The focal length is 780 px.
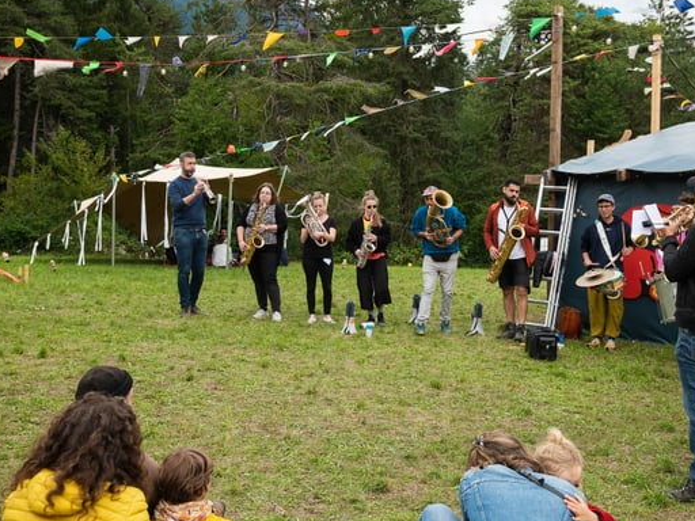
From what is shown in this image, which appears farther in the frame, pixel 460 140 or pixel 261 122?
pixel 460 140

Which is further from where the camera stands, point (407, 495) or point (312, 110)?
point (312, 110)

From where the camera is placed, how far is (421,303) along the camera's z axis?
9944mm

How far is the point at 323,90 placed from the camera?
79.4 ft

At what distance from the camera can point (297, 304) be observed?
480 inches

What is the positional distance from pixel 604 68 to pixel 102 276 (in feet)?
79.9

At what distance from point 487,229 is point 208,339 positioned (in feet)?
11.9

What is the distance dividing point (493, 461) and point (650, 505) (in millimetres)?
2206

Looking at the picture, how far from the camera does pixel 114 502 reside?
8.50 feet

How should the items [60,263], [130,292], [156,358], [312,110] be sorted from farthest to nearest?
[312,110], [60,263], [130,292], [156,358]

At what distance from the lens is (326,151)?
26.9 meters

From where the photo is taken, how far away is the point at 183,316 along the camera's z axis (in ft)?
34.9

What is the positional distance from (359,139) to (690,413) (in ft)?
74.8

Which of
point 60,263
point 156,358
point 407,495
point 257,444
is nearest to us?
point 407,495

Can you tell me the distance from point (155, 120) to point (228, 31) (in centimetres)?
996

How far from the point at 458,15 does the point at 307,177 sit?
415 inches

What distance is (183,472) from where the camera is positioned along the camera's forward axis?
10.3ft

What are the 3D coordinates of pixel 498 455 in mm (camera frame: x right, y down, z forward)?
(533, 685, 2727)

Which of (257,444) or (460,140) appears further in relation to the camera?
(460,140)

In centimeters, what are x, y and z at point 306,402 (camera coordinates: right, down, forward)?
(-34, 118, 653)

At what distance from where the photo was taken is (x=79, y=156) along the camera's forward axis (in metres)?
25.5

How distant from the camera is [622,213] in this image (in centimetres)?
949

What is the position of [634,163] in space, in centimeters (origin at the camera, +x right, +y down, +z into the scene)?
(346, -117, 932)
